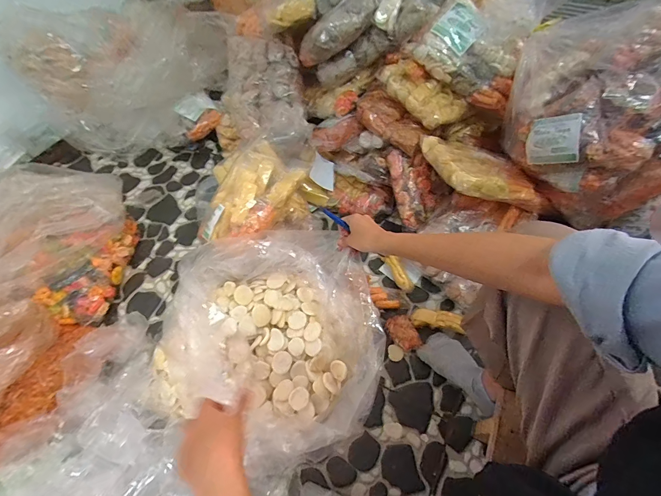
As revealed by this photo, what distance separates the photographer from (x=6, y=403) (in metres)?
0.629

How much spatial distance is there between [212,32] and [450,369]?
1.107m

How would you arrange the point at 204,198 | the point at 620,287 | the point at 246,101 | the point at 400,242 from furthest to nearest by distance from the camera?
1. the point at 204,198
2. the point at 246,101
3. the point at 400,242
4. the point at 620,287

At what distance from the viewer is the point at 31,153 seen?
3.438 feet

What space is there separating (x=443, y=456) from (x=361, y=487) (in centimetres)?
16.1

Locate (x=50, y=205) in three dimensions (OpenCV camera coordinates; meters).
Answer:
(-0.609, -0.092, 0.706)

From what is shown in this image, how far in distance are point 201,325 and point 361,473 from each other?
1.302 ft

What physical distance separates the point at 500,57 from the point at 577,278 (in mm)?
601

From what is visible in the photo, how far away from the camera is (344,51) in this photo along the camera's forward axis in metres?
0.795

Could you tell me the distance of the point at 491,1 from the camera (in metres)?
0.610

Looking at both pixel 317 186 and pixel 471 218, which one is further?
pixel 317 186

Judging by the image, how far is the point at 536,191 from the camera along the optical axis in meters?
0.680

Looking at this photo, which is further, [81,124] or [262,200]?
[81,124]

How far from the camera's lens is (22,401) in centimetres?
63.3

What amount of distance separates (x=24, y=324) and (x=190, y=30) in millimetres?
871

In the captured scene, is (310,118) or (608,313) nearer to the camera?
(608,313)

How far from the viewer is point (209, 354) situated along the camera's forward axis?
541 mm

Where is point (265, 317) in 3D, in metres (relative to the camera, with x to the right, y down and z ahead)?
(-0.121, 0.128, 0.602)

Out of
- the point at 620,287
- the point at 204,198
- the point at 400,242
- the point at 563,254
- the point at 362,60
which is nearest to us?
the point at 620,287

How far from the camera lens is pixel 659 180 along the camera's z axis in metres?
0.552

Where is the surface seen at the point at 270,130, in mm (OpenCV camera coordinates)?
(-155, -303, 837)

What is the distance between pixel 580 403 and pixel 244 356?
0.486m

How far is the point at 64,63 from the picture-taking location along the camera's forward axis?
96.7cm
